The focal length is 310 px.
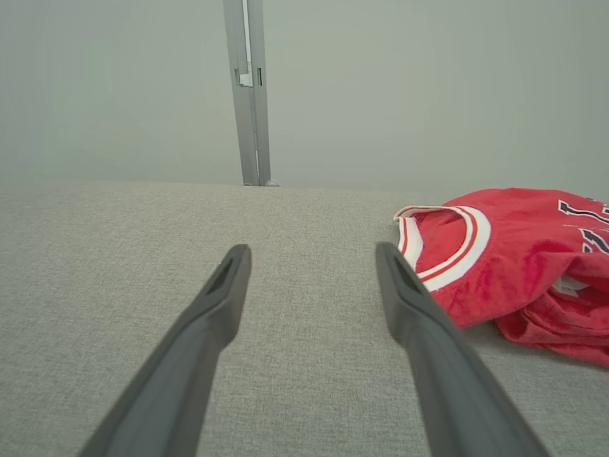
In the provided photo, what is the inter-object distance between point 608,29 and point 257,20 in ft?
2.213

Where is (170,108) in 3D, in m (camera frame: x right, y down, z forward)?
(-0.314, -0.281, 0.733)

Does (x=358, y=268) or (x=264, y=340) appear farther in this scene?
(x=358, y=268)

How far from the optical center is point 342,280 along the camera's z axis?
0.285 m

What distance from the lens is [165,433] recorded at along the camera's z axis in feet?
0.180

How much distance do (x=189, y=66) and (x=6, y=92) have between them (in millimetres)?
498

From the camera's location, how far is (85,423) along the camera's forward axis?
18.4 centimetres

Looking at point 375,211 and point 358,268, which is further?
point 375,211

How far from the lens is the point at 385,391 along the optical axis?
202 millimetres

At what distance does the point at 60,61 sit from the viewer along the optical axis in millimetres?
702

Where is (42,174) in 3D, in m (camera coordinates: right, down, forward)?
(-0.735, -0.152, 0.858)

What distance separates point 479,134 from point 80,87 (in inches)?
36.49

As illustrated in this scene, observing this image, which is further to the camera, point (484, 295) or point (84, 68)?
point (84, 68)

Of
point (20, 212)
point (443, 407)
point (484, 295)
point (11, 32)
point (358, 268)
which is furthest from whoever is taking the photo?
point (11, 32)

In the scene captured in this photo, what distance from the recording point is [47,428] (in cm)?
18.1

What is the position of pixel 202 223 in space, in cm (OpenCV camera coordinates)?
(-11.9, -0.6, 36.6)

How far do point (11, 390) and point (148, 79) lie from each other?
0.694 metres

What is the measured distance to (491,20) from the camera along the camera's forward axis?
589 millimetres

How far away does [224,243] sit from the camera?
330mm

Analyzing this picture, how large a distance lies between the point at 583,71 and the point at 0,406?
956 mm

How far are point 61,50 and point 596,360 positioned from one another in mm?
1022

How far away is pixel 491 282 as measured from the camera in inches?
8.52

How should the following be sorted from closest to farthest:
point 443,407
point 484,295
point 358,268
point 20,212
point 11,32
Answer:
point 443,407, point 484,295, point 358,268, point 20,212, point 11,32
